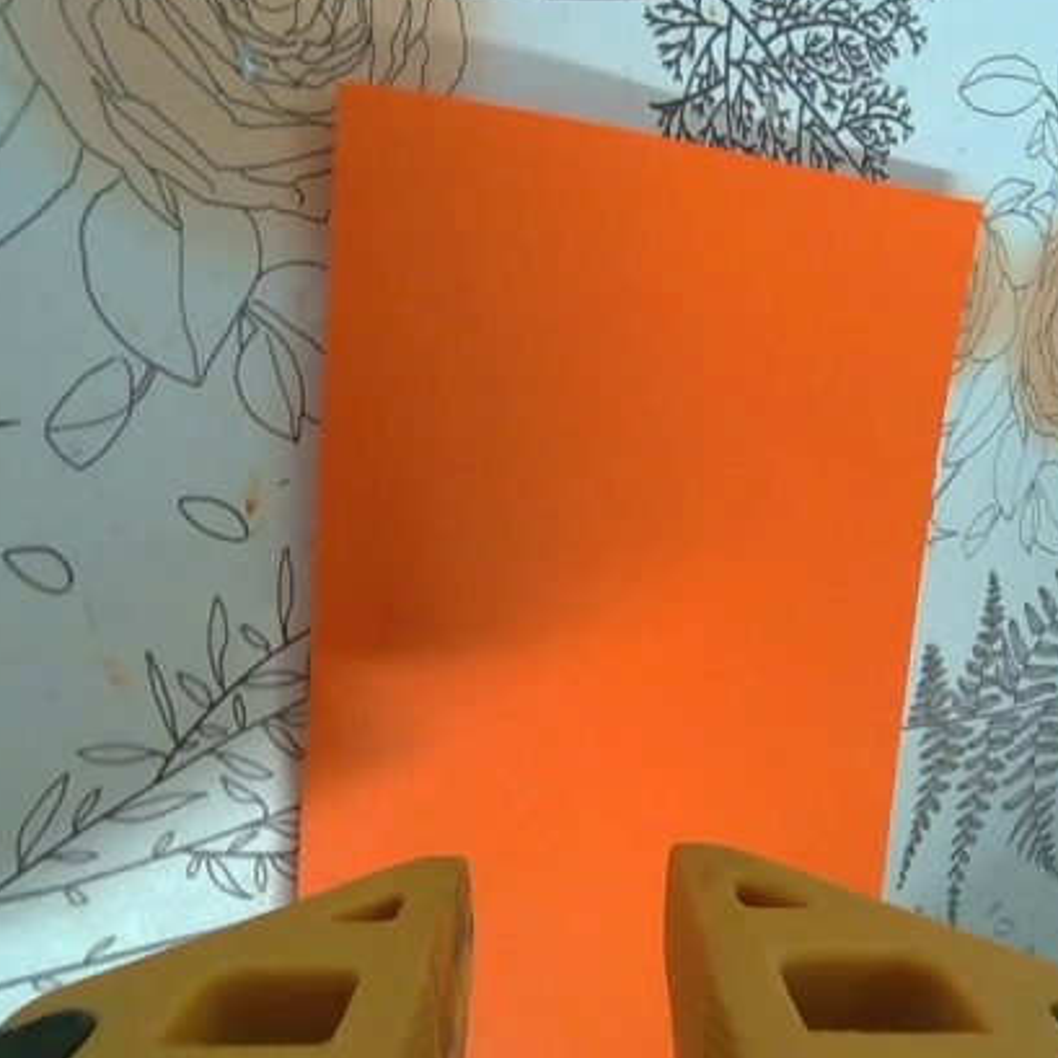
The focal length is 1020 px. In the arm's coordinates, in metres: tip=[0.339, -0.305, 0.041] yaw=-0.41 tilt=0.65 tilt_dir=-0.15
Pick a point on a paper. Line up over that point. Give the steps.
Paper: at (627, 495)
Going straight down, the gripper lands at: (421, 776)
Error right in the image ≈ 0.028 m
Error up in the image ≈ 0.029 m
Image right, in the arm's axes = (cos(yaw), sin(yaw)) = (cos(-0.41), sin(-0.41)) = (0.917, -0.399)
Image up, in the arm's axes = (-sin(yaw), cos(yaw)) = (0.399, 0.917)
Move = error right × image right + error up × image up = 0.028 × (0.917, -0.399) + 0.029 × (0.399, 0.917) = (0.037, 0.015) m
New position = tip + move = (0.339, -0.305) + (0.037, 0.015) = (0.376, -0.290) m
Distance to move = √(0.037² + 0.015²) = 0.040 m
Already lined up (within 0.02 m)? 0.040 ≥ 0.02, so no
